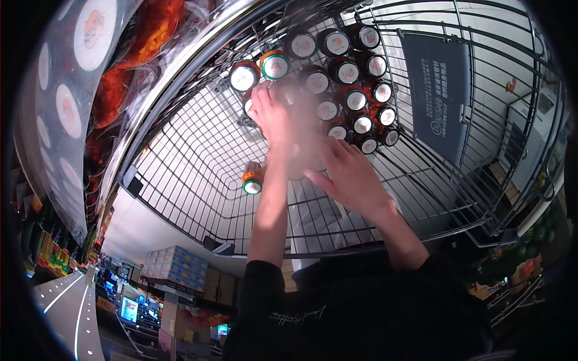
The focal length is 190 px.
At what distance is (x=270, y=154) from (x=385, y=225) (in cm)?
25.8

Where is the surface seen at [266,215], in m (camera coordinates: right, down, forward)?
(-0.056, 0.075, 0.342)

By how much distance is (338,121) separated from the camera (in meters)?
0.463

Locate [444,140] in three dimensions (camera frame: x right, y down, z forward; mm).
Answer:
(316, -74, 296)

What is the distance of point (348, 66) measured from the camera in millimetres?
341

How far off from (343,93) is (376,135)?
17.8 cm

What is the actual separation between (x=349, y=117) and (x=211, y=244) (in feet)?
1.699

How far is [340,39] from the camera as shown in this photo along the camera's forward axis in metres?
0.298

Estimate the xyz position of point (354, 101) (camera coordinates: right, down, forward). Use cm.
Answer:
(14.1, -17.7, 40.2)

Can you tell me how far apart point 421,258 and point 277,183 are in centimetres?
31.8

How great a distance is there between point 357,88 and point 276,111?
8.33 inches

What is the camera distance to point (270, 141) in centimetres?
37.8

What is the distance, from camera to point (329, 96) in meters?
0.419

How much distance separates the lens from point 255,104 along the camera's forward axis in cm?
35.7

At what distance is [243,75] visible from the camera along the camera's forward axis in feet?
1.085

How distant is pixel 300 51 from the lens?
1.007ft

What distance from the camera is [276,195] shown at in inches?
14.14
